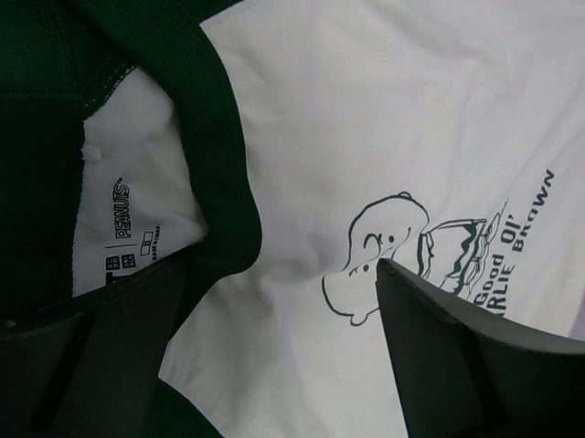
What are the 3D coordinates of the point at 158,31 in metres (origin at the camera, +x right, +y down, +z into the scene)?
(-0.044, -0.063, 0.117)

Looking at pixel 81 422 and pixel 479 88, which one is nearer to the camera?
pixel 81 422

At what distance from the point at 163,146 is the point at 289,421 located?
0.637 feet

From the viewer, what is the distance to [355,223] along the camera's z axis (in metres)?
0.21

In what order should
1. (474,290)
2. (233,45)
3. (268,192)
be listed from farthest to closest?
(474,290) → (268,192) → (233,45)

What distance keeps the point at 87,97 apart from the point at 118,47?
1.9 centimetres

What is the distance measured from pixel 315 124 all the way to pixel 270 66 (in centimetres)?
3.6

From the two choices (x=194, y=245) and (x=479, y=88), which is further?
(x=479, y=88)

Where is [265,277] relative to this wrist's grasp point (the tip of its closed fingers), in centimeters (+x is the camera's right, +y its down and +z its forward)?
(-0.7, 1.1, 3.4)

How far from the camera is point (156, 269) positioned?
0.410 ft

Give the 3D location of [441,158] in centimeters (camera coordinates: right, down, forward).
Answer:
(10.2, -4.3, 24.2)

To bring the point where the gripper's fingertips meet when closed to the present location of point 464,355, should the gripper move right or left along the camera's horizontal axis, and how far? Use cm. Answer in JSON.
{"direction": "right", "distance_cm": 4.1}

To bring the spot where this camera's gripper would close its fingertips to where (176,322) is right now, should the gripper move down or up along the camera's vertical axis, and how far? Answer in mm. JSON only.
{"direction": "down", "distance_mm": 28}

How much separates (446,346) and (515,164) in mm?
293

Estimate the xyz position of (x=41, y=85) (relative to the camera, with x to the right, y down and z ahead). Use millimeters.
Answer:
(-74, -40, 104)

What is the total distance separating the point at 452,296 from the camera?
9.9 centimetres

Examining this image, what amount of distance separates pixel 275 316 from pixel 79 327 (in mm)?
126

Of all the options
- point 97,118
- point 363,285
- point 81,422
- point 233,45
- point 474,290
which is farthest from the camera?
point 474,290

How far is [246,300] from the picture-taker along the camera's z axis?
7.08 inches

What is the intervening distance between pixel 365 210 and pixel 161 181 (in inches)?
4.74

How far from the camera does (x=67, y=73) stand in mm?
108

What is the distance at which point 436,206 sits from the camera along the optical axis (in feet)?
0.84

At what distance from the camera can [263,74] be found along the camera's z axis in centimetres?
14.8

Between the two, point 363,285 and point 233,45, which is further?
point 363,285

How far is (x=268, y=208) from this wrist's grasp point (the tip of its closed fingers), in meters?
0.03

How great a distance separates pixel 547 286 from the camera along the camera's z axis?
1.623 ft

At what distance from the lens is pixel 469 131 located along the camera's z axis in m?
0.25
